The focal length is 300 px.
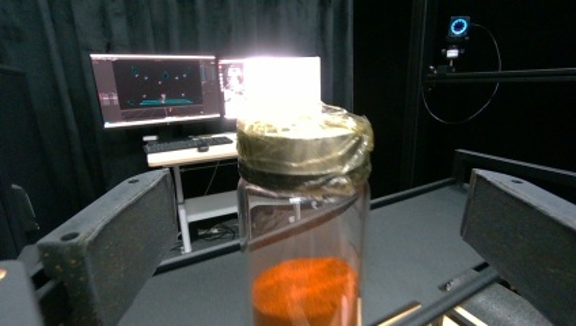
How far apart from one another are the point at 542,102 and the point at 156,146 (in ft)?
5.189

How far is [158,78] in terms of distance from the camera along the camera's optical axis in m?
1.539

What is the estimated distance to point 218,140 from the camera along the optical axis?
5.211ft

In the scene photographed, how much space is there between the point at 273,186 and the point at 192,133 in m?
1.747

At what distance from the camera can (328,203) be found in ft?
0.317

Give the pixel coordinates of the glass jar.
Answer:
(303, 224)

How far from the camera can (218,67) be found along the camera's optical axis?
1.687 m

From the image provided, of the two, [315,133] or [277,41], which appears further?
[277,41]

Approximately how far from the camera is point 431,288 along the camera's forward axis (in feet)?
0.536

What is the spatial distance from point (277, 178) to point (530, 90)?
116.4 centimetres

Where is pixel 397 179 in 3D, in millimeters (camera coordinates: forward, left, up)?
(1386, -513, -76)

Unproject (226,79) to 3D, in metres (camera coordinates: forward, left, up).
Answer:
(1.717, 0.361, 0.491)

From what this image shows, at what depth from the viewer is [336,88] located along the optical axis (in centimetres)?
203.6

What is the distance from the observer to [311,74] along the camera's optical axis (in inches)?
70.70

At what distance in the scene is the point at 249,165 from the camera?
0.098 m

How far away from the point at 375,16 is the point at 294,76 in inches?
24.01

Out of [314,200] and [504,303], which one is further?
[504,303]

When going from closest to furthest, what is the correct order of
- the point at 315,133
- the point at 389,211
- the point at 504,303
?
the point at 315,133
the point at 389,211
the point at 504,303
